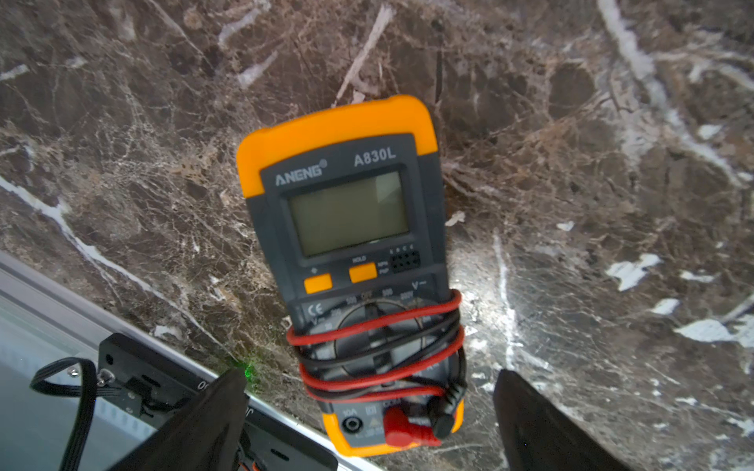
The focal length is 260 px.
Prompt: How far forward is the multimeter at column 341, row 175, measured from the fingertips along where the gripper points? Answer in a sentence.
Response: In the gripper's forward direction, the gap from the tips to the multimeter at column 341, row 175 measures 1.1 inches.

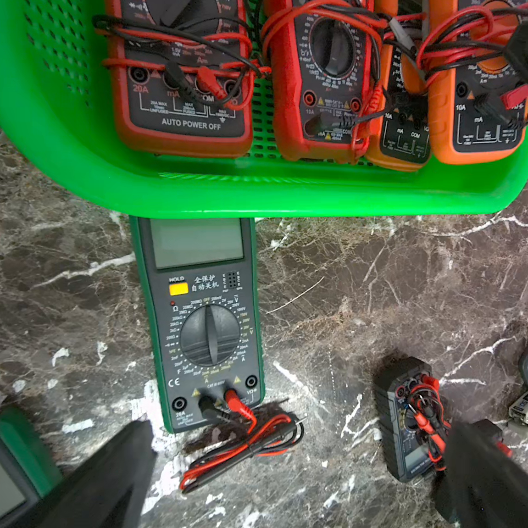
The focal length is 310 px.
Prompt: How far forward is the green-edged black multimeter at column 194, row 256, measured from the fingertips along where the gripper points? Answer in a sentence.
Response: In the gripper's forward direction, the gap from the tips to the green-edged black multimeter at column 194, row 256 measures 5.5 inches.

